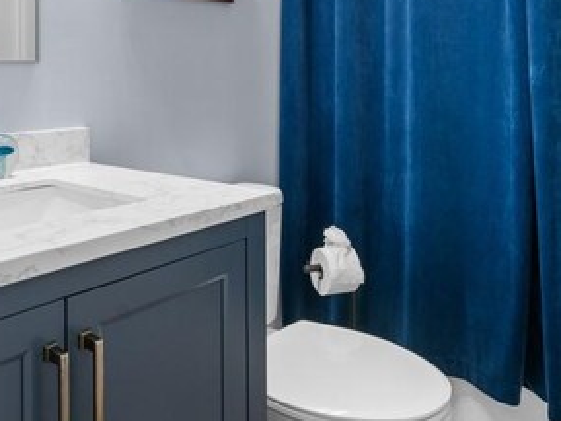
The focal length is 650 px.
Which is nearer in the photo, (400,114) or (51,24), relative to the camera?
(51,24)

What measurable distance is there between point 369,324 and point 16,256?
4.66 ft

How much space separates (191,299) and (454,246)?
99 cm

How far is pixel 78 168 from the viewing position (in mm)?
1402

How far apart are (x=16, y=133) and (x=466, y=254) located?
1154mm

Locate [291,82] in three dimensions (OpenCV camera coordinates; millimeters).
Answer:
(35, -409, 2029)

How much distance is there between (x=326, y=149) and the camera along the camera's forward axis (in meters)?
2.05

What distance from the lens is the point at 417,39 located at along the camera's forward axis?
5.65 feet

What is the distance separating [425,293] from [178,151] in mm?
788

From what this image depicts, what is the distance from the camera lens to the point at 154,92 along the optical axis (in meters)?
1.65

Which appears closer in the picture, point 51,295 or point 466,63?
point 51,295

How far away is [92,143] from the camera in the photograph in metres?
1.52

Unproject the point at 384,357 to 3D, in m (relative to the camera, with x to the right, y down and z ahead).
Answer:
(0.24, 0.33, 1.52)

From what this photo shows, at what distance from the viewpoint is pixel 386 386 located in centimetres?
140

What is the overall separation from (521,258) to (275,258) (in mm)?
625

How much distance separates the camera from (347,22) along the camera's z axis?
188 cm

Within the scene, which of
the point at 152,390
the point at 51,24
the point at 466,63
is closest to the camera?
the point at 152,390

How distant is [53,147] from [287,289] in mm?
1010

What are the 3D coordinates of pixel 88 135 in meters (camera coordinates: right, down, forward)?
(-0.44, -0.18, 1.48)

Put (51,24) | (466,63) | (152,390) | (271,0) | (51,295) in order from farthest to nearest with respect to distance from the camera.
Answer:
(271,0) > (466,63) > (51,24) > (152,390) > (51,295)

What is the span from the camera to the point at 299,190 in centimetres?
208

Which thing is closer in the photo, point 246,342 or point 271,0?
point 246,342

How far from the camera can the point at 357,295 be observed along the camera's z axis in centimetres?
202
